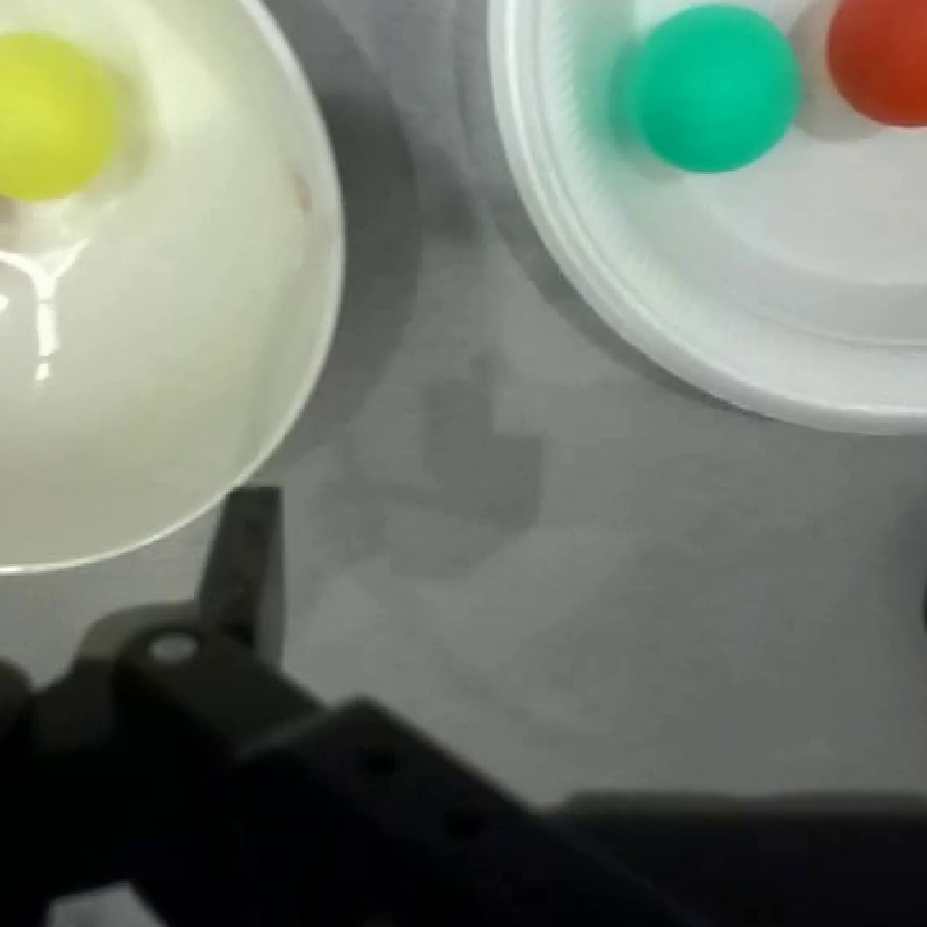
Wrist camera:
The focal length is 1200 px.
(1) Which way, left or right in the camera view, would the green ball at (x=717, y=91) need to slide to close the horizontal gap with the yellow ball at (x=31, y=117)?
Solution: left
(2) Which direction, right or left from the camera's perspective, does the red ball at (x=921, y=41) travel if someone pushes it directly away from the green ball at (x=717, y=91)?
Solution: right
(3) Is the yellow ball at (x=31, y=117) closer to the image's right edge than to its left edge?
Solution: no
(4) If the red ball at (x=921, y=41) were knocked straight sideways toward the closer of the photo's left and right edges, which edge would it head for, left or right?
Solution: right
